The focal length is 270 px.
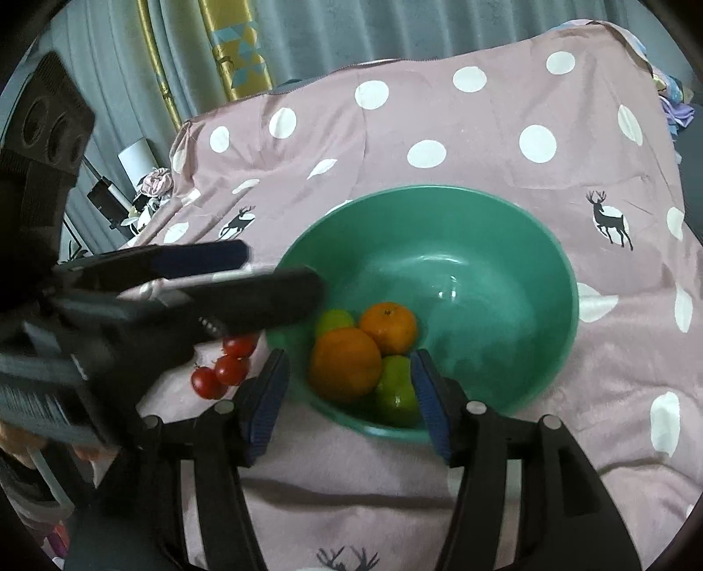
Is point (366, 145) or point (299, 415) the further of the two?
point (366, 145)

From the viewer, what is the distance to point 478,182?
0.354m

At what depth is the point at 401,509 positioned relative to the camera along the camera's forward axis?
11.4 cm

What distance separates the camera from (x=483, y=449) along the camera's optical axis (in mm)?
56

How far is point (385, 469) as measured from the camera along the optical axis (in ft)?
0.479

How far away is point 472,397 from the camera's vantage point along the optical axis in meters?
0.165

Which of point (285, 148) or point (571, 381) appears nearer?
point (571, 381)

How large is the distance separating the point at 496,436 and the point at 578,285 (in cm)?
24.1

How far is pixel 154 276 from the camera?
0.114 metres

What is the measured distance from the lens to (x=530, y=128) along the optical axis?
1.053 feet

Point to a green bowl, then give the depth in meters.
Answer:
(549,246), 0.149 meters

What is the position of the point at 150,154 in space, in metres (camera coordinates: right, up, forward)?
(-0.970, 0.636, 0.897)

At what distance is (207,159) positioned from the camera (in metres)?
0.576

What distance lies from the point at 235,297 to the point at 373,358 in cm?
10.2

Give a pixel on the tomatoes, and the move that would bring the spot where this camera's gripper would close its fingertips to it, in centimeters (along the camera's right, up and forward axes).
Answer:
(224,365), offset (-11.2, -3.1, 7.9)

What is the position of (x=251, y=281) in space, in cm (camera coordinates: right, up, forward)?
(-3.0, 0.2, 7.6)

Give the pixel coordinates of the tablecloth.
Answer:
(440,110)

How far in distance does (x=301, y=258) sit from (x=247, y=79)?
3.294ft

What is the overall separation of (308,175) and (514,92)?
0.435 m

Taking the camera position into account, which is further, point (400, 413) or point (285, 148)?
point (285, 148)
